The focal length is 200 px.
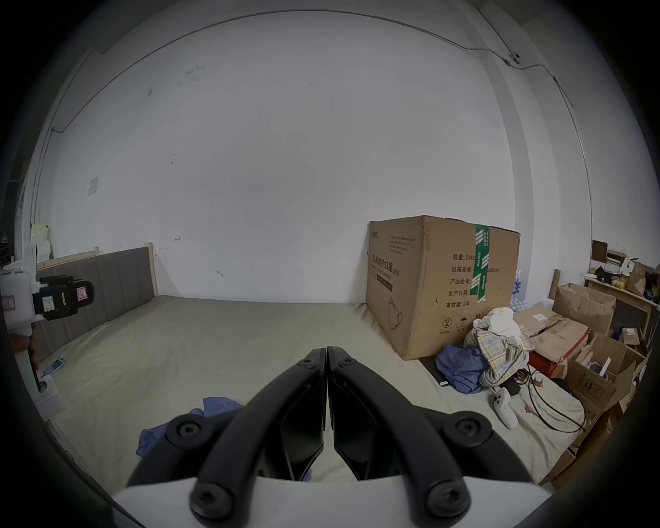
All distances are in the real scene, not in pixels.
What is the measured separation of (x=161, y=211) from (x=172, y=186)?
0.190 m

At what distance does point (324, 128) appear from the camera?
39.97 inches

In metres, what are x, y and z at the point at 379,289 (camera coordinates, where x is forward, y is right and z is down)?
(0.938, 0.244, 0.124)

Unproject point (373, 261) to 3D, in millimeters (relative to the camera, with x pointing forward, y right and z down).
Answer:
(1054, 239, -20)

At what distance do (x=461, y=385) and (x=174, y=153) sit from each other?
6.366 ft

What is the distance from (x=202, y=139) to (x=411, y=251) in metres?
1.417

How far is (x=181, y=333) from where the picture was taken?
0.661 metres

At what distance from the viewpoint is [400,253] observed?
709mm

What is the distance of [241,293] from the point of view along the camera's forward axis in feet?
3.763

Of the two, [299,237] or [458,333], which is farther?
[299,237]

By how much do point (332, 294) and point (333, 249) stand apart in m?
0.276

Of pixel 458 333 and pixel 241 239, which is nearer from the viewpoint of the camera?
pixel 458 333

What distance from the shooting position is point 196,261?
42.83 inches

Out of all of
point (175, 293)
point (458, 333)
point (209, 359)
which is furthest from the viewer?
point (175, 293)

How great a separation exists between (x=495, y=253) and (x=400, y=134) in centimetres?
96.3

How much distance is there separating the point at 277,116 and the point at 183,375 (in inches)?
55.19

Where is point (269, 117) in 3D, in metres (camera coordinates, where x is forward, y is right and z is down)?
(0.972, -0.383, -0.931)

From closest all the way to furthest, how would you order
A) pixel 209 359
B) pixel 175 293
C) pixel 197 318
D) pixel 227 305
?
pixel 209 359 < pixel 197 318 < pixel 227 305 < pixel 175 293

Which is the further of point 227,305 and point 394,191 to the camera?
point 394,191

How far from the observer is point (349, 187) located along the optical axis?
3.596 feet

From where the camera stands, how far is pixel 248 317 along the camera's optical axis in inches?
35.90

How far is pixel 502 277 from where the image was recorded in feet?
1.932

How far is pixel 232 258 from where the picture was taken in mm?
1109
